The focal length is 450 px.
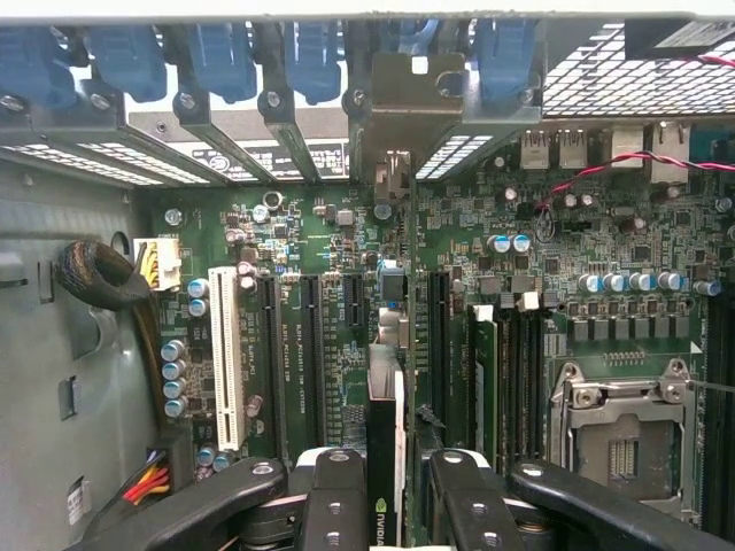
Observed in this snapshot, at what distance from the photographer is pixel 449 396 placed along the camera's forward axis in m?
0.22

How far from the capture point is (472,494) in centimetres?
8.8

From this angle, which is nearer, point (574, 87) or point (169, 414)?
point (574, 87)

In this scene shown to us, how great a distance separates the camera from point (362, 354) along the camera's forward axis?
8.81 inches

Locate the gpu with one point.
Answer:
(386, 396)

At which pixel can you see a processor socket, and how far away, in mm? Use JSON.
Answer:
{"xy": [626, 432], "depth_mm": 229}

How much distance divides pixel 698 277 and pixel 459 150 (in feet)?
0.54

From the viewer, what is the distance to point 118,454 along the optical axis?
19.2 cm

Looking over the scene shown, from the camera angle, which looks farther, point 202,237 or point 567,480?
point 202,237

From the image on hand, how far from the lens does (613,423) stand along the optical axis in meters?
0.23

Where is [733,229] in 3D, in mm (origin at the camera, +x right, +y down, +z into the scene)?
(184, -26, 224)

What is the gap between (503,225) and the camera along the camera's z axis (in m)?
0.22

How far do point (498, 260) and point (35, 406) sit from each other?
0.20m

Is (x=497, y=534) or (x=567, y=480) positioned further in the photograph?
(x=567, y=480)

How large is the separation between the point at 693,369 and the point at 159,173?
0.881 ft

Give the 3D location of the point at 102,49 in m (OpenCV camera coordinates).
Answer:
(-0.055, -0.048, 0.092)

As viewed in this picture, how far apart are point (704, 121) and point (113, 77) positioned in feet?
0.72

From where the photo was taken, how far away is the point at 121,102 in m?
0.11

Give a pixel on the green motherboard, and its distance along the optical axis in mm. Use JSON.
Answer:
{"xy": [551, 254], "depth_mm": 222}

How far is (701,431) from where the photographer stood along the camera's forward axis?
0.762ft
